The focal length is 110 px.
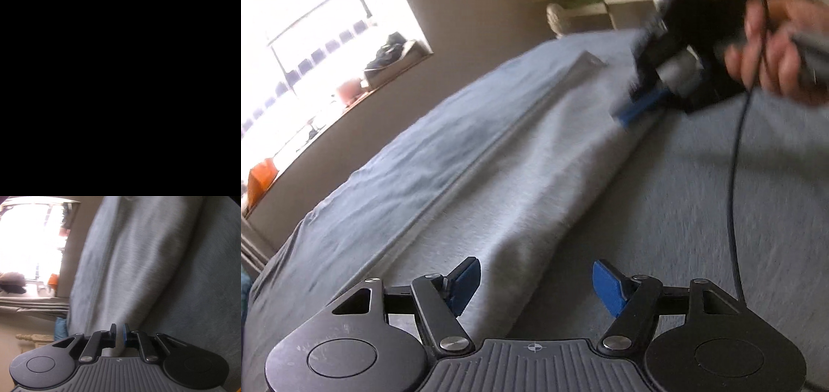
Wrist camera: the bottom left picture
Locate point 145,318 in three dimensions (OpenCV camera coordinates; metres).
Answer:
(0.034, 0.025, 0.150)

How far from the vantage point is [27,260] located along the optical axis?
1519 millimetres

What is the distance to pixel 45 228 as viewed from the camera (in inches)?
50.51

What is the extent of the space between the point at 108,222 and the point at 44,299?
160.1cm

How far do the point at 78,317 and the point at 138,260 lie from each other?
435 mm

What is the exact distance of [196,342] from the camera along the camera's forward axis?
0.083 m

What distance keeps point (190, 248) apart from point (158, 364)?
0.376ft

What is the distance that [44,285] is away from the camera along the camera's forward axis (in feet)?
6.019

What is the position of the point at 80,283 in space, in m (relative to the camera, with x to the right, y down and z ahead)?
(-0.195, -0.081, 0.528)

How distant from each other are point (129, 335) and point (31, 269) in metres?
2.459

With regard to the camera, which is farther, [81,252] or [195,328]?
[81,252]

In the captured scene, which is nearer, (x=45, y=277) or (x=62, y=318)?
(x=62, y=318)

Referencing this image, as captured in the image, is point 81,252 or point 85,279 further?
point 81,252

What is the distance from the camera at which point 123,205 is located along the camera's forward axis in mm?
186

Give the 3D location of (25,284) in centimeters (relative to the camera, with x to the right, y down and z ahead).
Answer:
(-169.1, -28.5, 146.1)

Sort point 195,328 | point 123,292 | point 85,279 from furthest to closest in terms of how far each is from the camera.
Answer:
point 85,279, point 123,292, point 195,328

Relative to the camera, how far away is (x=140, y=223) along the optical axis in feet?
0.515

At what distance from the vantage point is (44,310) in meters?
1.335

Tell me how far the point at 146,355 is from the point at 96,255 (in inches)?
13.90

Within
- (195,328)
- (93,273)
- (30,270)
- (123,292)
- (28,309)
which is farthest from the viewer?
(30,270)

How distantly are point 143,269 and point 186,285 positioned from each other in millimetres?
63

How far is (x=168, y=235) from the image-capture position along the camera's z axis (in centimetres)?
10.7

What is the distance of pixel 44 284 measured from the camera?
6.073 feet
